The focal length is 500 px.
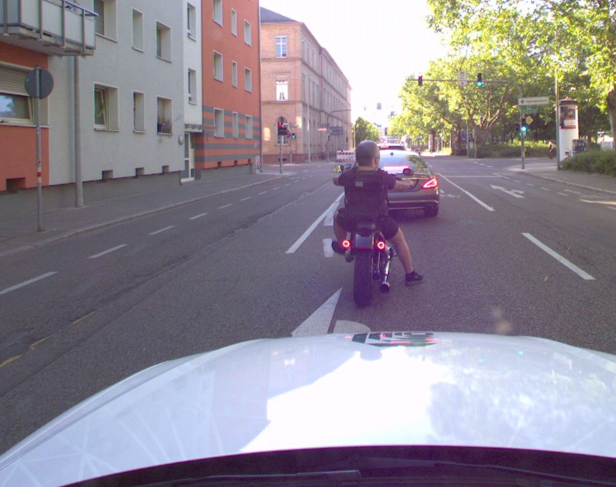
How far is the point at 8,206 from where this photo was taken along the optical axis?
12.5 m

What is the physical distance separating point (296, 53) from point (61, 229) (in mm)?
40258

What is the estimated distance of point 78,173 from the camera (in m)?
14.1

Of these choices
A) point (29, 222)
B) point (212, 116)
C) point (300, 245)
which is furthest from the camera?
point (212, 116)

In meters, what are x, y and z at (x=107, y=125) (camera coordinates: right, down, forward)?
(-6.08, -3.68, 16.16)

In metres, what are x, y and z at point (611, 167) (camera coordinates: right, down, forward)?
(12.30, -2.89, 18.34)

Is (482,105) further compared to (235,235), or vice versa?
(482,105)

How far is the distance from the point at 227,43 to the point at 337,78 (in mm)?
51274

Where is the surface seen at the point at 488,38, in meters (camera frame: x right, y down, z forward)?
(8.59, -9.54, 21.51)

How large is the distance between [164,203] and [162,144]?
4.61 meters

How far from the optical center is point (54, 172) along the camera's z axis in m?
13.5

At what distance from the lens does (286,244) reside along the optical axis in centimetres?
831

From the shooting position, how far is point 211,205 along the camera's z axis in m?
14.8

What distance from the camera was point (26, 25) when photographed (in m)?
10.5

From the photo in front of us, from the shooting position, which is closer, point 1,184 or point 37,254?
point 37,254

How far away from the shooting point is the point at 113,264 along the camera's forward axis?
25.6 feet

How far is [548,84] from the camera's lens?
4611 cm

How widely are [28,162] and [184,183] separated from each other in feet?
28.8

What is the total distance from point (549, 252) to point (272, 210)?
25.6 feet

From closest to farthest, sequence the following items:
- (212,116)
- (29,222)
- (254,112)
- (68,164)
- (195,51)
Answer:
(29,222), (68,164), (195,51), (212,116), (254,112)

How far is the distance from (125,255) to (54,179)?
661 centimetres

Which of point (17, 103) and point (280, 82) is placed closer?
point (17, 103)

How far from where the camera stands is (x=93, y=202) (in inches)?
601
